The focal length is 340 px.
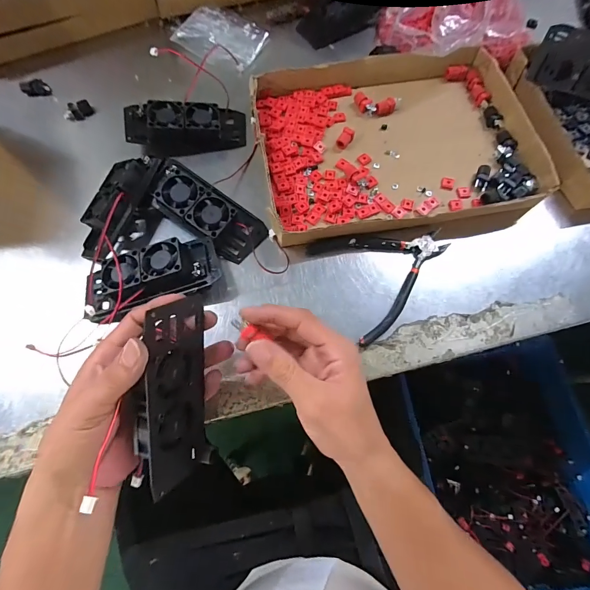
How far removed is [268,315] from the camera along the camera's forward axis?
239mm

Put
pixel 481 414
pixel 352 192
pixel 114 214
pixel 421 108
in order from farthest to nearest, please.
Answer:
pixel 481 414 → pixel 421 108 → pixel 352 192 → pixel 114 214

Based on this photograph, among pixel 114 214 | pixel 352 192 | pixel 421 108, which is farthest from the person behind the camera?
pixel 421 108

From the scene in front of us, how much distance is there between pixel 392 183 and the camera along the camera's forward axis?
15.62 inches

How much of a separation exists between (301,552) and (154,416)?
0.36 m

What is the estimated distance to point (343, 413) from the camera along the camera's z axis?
0.23 meters

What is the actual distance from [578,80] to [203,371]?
54.2 centimetres

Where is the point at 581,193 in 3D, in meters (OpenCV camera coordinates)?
(0.320, -0.114, 0.377)

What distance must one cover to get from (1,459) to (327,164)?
0.44m

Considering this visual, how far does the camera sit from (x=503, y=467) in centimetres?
78.9

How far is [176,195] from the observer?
0.36 m

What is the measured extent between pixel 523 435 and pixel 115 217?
3.102ft

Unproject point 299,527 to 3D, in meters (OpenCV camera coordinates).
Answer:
(0.006, 0.321, 0.466)

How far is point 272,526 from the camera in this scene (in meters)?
0.47

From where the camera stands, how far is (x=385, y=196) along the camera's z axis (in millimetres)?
388

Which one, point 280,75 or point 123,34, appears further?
point 123,34

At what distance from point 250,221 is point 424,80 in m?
0.32

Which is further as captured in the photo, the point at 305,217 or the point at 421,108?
the point at 421,108

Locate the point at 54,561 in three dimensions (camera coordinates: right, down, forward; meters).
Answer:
(-0.162, 0.180, 0.228)

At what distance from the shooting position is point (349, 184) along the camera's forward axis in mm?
386

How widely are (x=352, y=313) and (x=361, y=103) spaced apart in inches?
10.86

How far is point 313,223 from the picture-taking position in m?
0.38

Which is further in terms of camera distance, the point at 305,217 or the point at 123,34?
the point at 123,34
